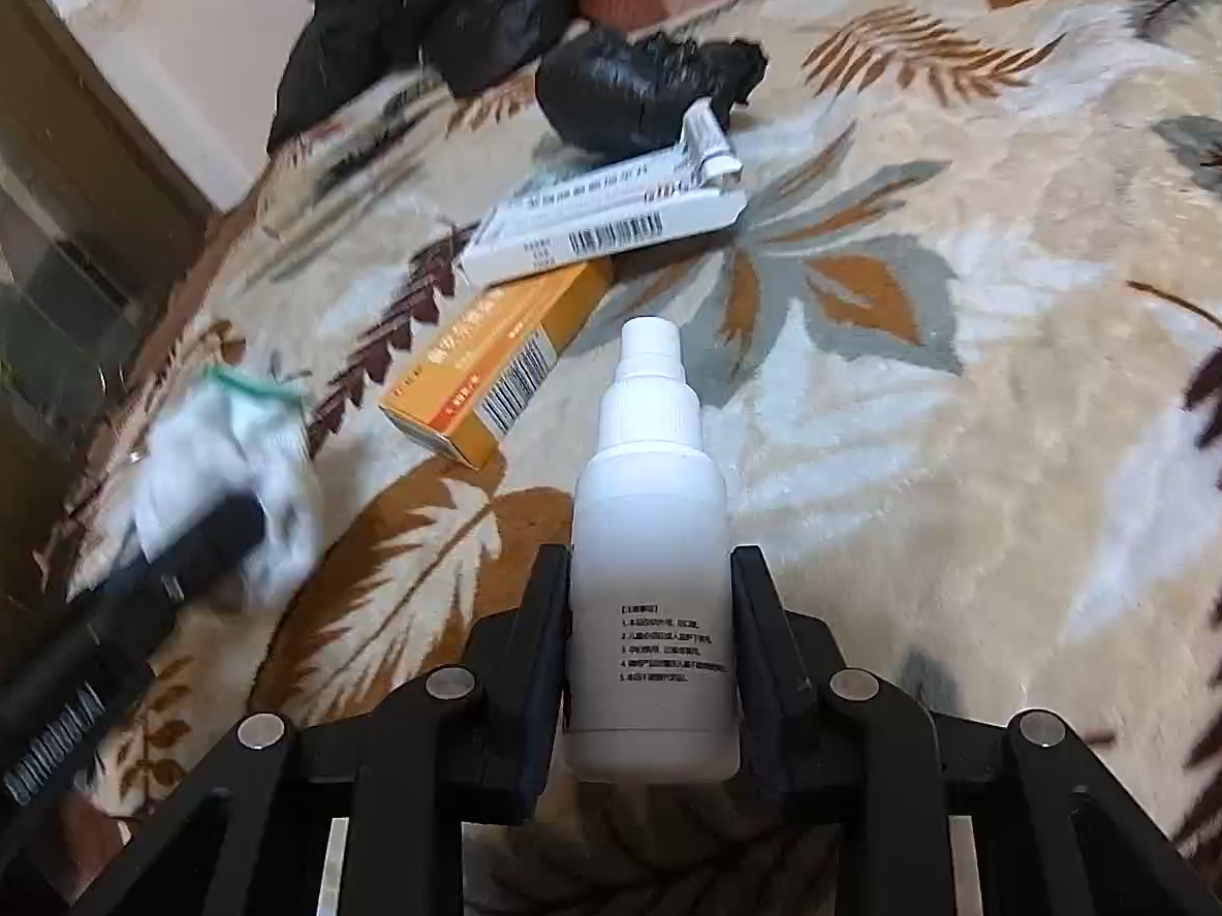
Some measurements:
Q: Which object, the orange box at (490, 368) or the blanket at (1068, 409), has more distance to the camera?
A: The orange box
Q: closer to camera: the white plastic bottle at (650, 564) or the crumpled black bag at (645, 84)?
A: The white plastic bottle
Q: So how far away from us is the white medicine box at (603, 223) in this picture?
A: 23.6 cm
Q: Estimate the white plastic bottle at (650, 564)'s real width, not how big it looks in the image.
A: 2.8 cm
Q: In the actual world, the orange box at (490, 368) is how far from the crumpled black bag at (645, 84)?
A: 13.7 cm
